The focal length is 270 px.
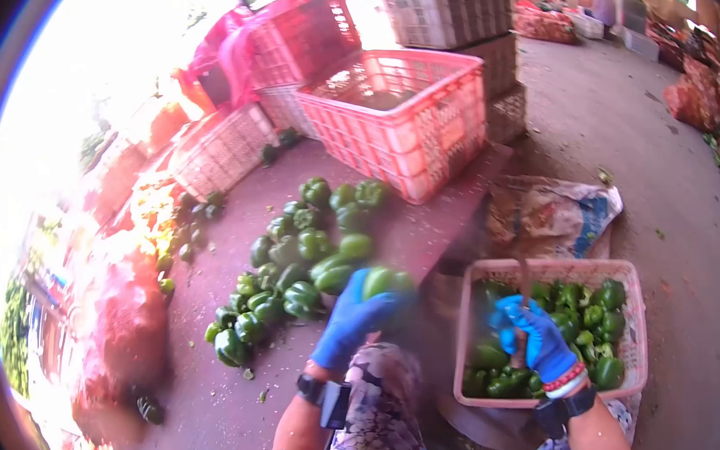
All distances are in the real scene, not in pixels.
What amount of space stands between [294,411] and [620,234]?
1.273 m

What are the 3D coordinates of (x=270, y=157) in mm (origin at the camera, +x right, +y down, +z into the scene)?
(-398, -301, 1102)

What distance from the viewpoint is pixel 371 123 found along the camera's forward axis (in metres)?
0.554

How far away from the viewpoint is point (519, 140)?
3.948 feet

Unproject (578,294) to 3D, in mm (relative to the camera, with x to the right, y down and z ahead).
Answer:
(597, 181, 528)

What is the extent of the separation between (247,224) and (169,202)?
536 millimetres

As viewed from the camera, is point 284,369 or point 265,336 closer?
point 284,369

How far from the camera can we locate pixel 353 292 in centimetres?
38.2

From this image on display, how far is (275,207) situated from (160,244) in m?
0.683

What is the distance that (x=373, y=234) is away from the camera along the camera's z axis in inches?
27.27

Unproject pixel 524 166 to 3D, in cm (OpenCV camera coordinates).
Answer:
(80.5, -30.7, 111.9)

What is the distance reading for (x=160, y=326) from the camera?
2.307ft

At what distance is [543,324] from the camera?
271mm

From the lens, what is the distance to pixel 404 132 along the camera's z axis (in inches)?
20.83

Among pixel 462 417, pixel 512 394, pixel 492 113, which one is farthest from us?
pixel 492 113

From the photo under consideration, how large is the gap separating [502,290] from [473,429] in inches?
17.34

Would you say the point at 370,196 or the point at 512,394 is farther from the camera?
the point at 370,196

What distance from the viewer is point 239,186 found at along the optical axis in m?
1.103

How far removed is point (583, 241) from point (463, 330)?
69.2cm

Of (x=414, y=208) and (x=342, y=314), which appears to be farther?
(x=414, y=208)

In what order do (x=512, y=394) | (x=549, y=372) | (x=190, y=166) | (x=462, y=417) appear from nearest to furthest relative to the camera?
1. (x=549, y=372)
2. (x=512, y=394)
3. (x=462, y=417)
4. (x=190, y=166)

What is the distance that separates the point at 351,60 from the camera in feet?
2.827

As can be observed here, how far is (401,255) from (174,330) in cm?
88.1
